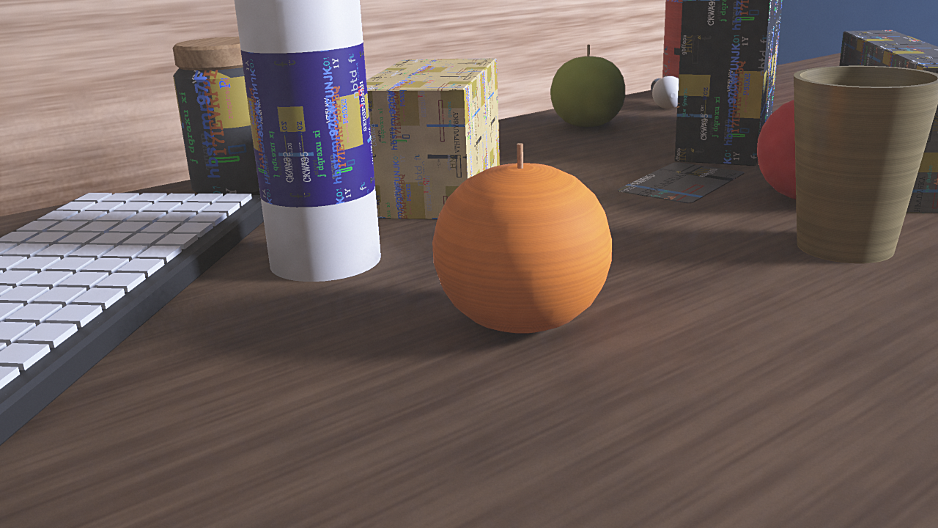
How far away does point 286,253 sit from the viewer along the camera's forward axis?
43.2 cm

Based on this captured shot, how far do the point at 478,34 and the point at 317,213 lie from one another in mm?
814

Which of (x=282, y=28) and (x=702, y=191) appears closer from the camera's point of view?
(x=282, y=28)

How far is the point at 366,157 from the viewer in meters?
0.43

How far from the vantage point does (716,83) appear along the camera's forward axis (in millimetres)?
596

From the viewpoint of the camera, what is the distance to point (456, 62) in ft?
1.93

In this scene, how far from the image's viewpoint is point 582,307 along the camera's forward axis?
35.0 centimetres

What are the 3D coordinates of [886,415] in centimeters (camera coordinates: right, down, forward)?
(14.7, 5.3, 29.6)

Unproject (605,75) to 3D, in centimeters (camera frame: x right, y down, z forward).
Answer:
(11.5, -15.9, 71.3)

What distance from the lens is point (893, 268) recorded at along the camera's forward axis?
0.42 metres

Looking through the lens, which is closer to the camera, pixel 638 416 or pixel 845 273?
pixel 638 416

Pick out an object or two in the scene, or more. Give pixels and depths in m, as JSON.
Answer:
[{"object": "box", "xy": [431, 131], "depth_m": 0.500}, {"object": "cup", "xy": [858, 156], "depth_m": 0.403}]

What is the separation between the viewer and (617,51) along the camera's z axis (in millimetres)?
1343

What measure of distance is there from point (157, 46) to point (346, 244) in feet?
2.00

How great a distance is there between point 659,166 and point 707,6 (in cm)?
11.4

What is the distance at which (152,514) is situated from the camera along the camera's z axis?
10.26 inches

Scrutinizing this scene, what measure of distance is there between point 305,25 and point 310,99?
34 millimetres
